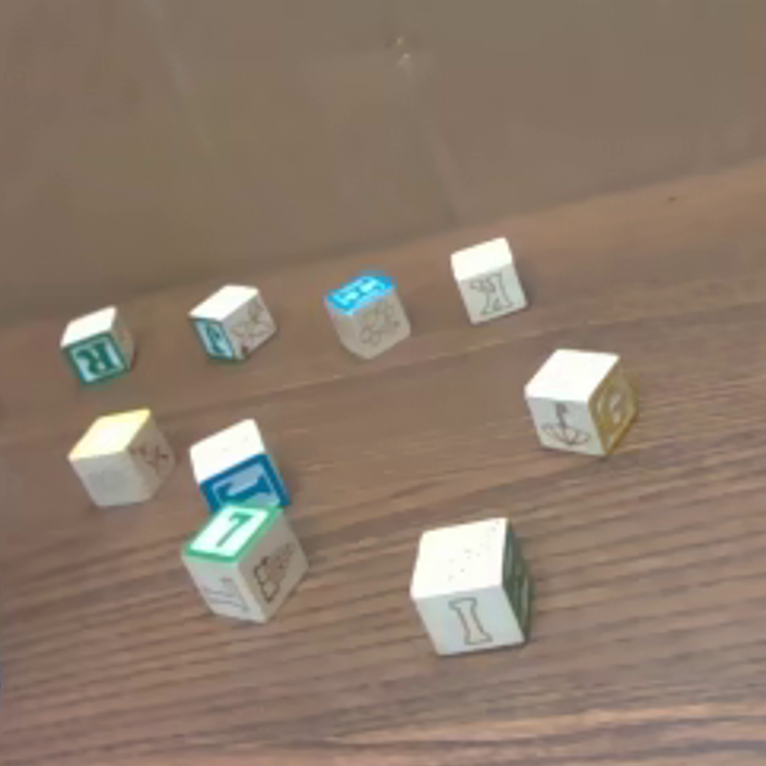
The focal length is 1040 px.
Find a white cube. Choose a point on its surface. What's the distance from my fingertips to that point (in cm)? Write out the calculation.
Where the fingertips would meet: at (526, 613), depth ≈ 9.5 cm
White cube: at (468, 576), depth ≈ 32.8 cm
Forward = object depth - fingertip depth = 32.8 - 9.5 = 23.3 cm
Right of the fingertips ≈ -1.9 cm
Down from the fingertips ≈ 7.4 cm
Total distance = sqrt(forward^2 + right^2 + down^2) = sqrt(23.3^2 + (-1.9)^2 + 7.4^2) = 24.5 cm
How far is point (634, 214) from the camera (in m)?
0.60
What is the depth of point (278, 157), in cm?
66.1
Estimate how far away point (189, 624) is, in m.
0.39
